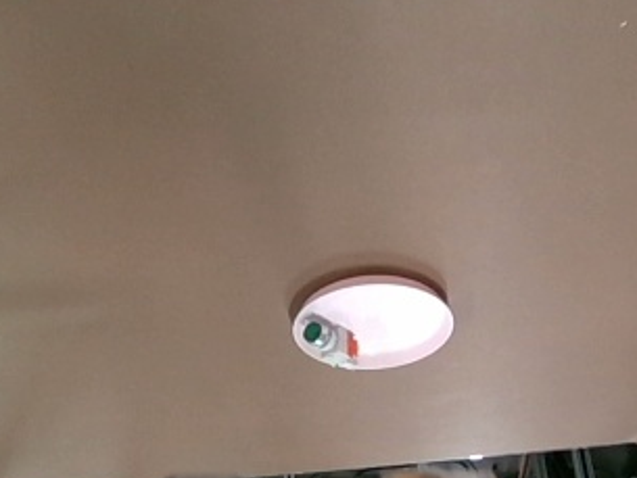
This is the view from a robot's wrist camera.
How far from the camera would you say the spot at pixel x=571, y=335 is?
97.8 cm
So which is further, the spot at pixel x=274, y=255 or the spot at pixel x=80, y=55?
the spot at pixel x=274, y=255
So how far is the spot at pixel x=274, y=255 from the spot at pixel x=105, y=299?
19.7 cm
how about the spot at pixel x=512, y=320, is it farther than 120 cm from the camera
no
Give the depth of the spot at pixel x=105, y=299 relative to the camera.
89.8 cm
